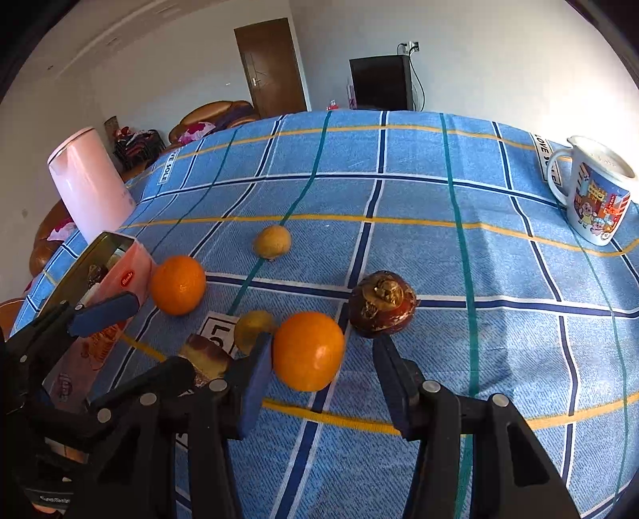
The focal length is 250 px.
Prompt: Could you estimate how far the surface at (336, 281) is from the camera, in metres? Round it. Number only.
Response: 0.17

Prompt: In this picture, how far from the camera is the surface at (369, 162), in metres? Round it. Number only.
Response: 0.25

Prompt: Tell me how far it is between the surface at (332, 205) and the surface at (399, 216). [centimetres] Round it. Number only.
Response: 6

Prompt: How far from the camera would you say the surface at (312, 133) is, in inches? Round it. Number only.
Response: 11

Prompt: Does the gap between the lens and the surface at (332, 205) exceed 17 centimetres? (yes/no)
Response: Yes

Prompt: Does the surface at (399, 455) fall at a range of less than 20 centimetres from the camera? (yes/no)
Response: Yes

